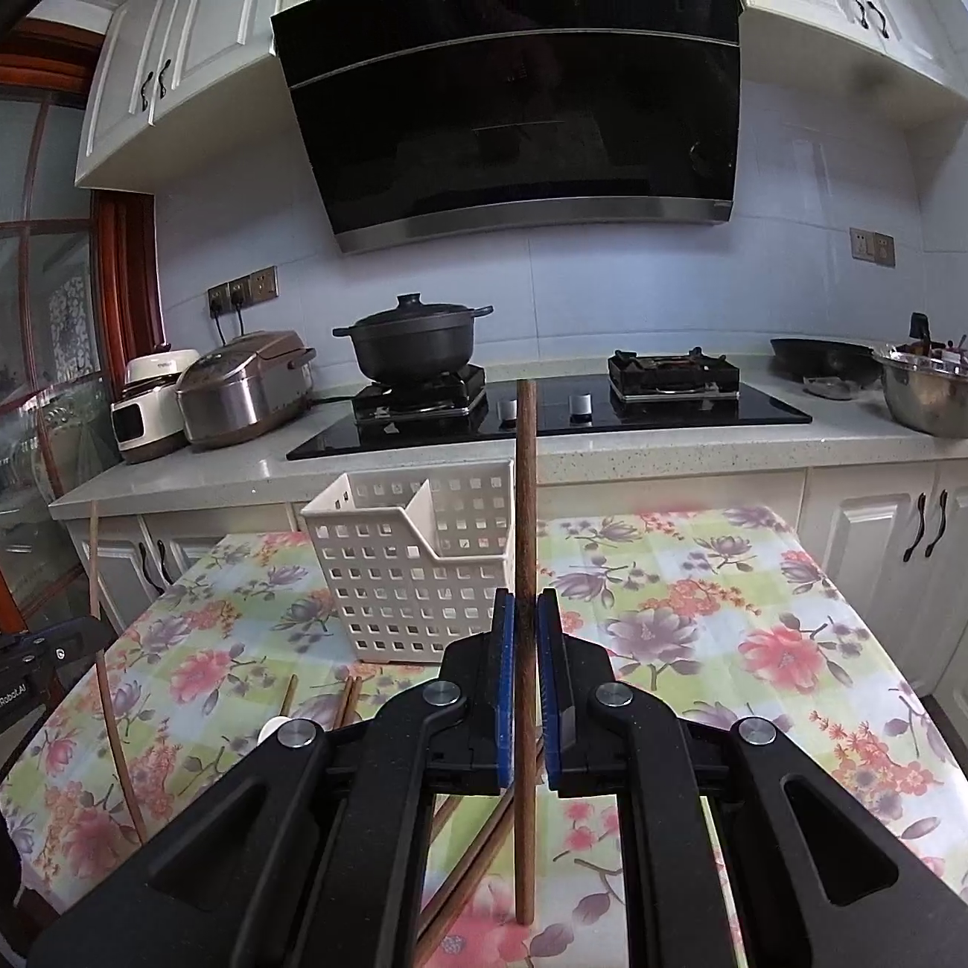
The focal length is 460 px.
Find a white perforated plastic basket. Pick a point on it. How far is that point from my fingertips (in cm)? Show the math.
Where the fingertips would meet: at (523, 619), depth ≈ 12.9 cm
White perforated plastic basket: at (415, 546), depth ≈ 30.9 cm
Ahead = object depth − fingertip depth = 30.9 − 12.9 = 18.0 cm
Right of the fingertips ≈ -7.3 cm
Down from the fingertips ≈ 0.0 cm
Distance = √(ahead² + right² + down²) = √(18.0² + (-7.3)² + 0.0²) = 19.4 cm
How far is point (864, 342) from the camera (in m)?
0.98
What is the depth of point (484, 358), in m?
1.09
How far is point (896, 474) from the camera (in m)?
0.54
